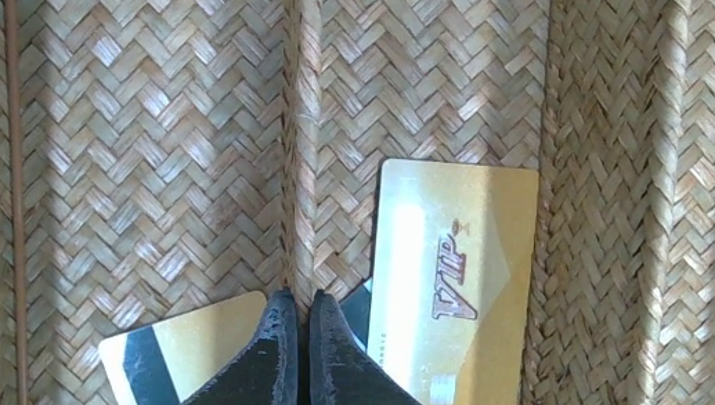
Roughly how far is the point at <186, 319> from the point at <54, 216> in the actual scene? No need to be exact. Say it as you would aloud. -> Five centimetres
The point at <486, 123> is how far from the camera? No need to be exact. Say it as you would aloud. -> Twenty centimetres
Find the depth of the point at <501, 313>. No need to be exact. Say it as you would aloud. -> Twenty centimetres
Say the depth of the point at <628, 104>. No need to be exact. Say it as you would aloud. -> Eighteen centimetres
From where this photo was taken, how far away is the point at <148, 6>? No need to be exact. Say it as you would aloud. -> Eighteen centimetres
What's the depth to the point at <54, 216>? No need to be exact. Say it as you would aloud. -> Seventeen centimetres
